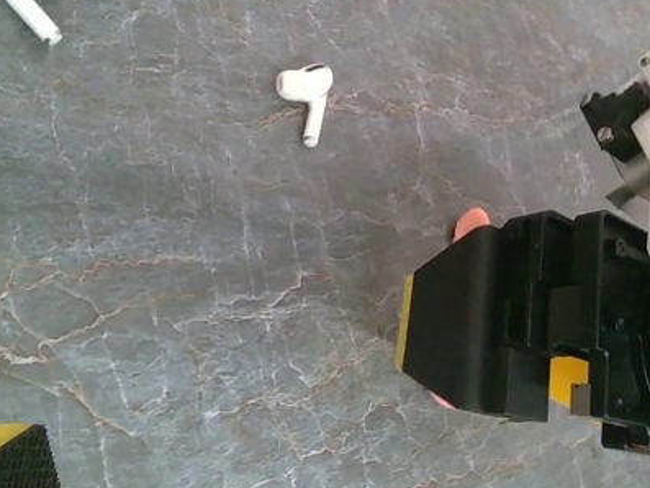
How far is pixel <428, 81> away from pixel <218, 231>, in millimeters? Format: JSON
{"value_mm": 148}

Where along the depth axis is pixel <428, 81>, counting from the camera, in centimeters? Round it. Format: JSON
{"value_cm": 32}

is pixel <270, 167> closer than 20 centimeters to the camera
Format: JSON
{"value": false}

